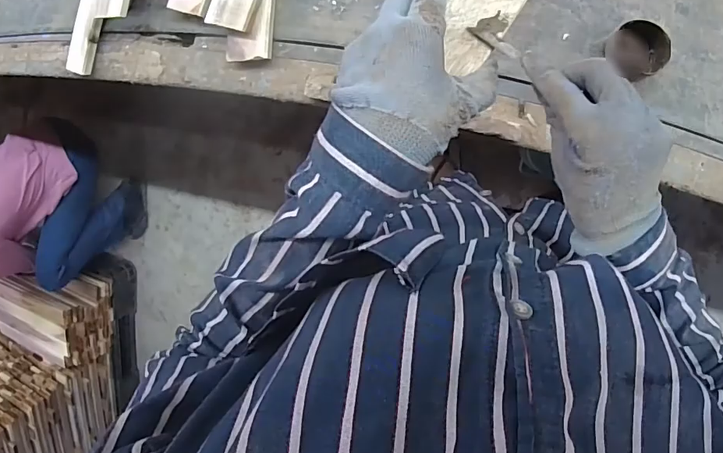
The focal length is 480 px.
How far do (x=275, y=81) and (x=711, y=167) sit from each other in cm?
47.7

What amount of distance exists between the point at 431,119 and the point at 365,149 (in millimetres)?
40

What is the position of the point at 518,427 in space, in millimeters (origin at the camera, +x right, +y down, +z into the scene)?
(56, 74, 159)

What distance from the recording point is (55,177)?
114.4 cm

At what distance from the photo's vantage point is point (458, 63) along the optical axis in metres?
0.292

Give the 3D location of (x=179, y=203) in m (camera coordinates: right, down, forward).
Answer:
(-0.593, -0.078, 1.475)

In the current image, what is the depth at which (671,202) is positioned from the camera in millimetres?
1154

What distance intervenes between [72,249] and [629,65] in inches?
55.01

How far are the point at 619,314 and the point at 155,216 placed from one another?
153.2 cm

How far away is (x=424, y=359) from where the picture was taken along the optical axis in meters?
0.192

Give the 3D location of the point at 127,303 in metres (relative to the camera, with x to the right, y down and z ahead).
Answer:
(-0.830, 0.256, 1.528)

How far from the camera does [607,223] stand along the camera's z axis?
0.875ft

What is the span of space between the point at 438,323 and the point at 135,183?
149.4 cm

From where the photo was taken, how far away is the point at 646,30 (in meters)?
0.355

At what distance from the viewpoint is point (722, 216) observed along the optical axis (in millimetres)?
1087

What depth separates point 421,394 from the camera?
0.184 meters

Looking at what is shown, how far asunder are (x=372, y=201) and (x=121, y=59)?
45.4 cm

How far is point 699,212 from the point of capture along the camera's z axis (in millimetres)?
1111
